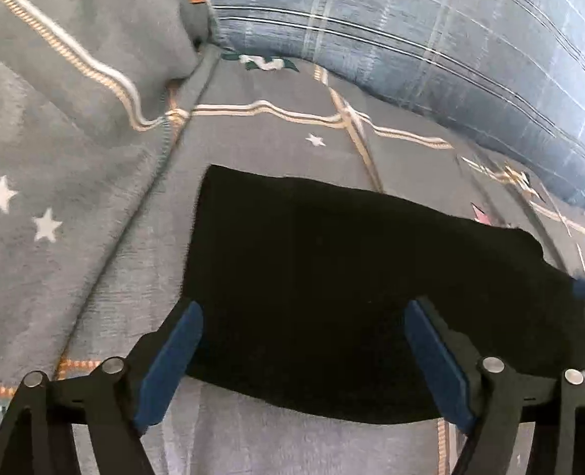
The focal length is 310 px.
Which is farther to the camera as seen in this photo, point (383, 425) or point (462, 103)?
point (462, 103)

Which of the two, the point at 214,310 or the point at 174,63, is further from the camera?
the point at 174,63

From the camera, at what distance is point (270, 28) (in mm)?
310

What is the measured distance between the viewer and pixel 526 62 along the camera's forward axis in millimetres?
324

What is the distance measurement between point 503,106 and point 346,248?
1.341 ft

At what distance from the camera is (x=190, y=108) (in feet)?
0.802

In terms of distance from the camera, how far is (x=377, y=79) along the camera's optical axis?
0.361 m

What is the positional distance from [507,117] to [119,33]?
535 millimetres

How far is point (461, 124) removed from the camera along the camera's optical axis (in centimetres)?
41.4

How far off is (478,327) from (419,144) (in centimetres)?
21.7

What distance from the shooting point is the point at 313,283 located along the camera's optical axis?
0.591 feet

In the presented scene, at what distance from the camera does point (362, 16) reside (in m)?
0.299

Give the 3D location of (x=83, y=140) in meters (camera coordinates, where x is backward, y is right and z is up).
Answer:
(-0.144, -0.121, 0.053)

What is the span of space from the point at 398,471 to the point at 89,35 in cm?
35.4

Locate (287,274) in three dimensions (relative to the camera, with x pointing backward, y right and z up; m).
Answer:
(-0.179, -0.003, -0.021)

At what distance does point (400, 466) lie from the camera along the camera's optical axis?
14.6 cm

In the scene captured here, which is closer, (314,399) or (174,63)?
(314,399)

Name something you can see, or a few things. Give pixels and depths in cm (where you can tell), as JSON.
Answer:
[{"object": "big blue checked pillow", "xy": [419, 13], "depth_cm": 29.3}, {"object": "black pants", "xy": [344, 291], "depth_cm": 18.2}, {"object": "grey star blanket", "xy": [31, 170]}]
